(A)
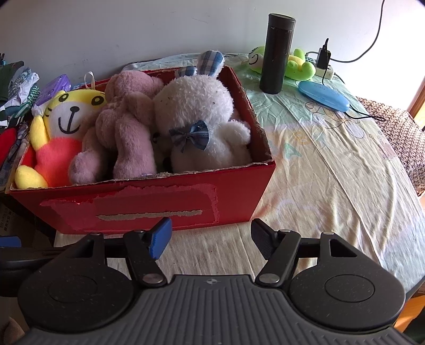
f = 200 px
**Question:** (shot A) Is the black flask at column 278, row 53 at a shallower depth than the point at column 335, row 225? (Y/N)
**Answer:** N

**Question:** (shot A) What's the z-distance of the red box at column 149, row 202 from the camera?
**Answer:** approximately 7.2 inches

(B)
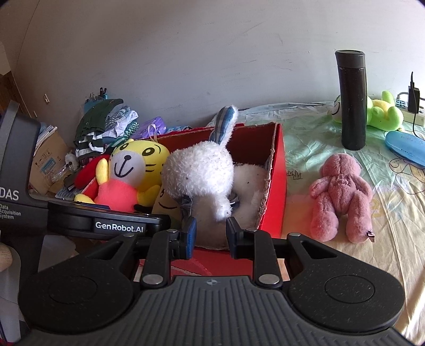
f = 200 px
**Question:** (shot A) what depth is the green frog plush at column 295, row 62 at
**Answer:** approximately 18.1 inches

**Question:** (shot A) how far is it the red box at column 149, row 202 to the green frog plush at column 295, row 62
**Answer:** approximately 20.7 inches

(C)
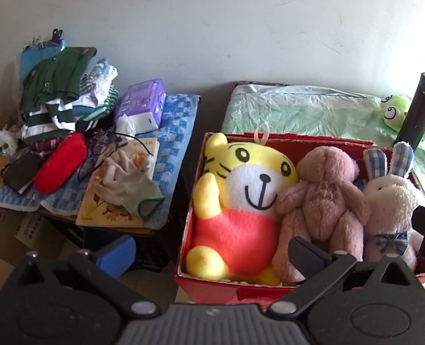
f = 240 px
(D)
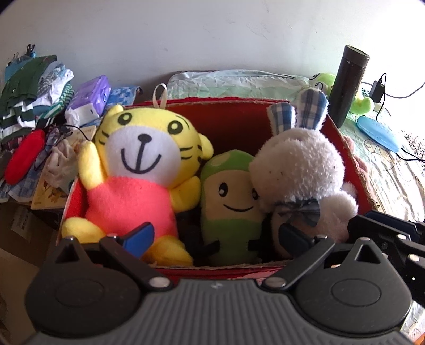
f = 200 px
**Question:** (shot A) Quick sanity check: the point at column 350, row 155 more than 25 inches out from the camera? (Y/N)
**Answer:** N

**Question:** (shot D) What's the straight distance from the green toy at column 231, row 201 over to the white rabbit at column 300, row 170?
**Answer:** approximately 2.9 inches

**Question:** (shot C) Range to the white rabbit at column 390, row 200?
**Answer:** approximately 7.3 inches

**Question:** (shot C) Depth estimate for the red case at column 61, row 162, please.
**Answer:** approximately 17.5 inches

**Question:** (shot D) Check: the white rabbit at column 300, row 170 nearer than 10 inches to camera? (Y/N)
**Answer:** Y

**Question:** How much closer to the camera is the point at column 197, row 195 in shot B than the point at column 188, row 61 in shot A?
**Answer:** 14.5 inches

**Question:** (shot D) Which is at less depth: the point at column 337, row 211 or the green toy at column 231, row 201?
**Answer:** the point at column 337, row 211

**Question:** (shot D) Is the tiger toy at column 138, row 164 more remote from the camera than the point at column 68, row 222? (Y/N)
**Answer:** Y

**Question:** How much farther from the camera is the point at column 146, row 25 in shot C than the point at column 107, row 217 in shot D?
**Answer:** 16.6 inches

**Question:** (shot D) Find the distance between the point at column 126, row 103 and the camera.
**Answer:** approximately 18.6 inches

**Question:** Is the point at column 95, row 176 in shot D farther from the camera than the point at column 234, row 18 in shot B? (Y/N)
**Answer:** N

